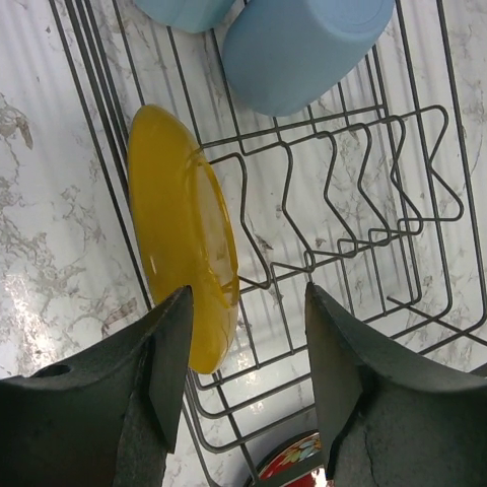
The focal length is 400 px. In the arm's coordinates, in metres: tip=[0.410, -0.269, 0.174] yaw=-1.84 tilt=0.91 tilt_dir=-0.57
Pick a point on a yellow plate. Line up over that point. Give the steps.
Yellow plate: at (181, 233)
Going straight down, the gripper lands at: (218, 282)
Offset right in the picture ~ -0.018 m
Offset up in the picture ~ 0.023 m
Picture right, in the arm's axes = (cos(yaw), sin(yaw)) = (cos(-1.84), sin(-1.84)) = (-0.266, -0.964)
Picture up, in the arm's axes = (-sin(yaw), cos(yaw)) = (0.964, -0.266)
Move = offset right * picture right + offset up * picture up = -0.018 * (-0.266, -0.964) + 0.023 * (0.964, -0.266) = (0.027, 0.011) m
Goal = tip + move = (0.410, -0.269) + (0.027, 0.011) = (0.437, -0.258) m
Length of the move = sqrt(0.027**2 + 0.011**2) = 0.029 m
Lined up to begin with (within 0.02 m)? 0.029 >= 0.02, so no
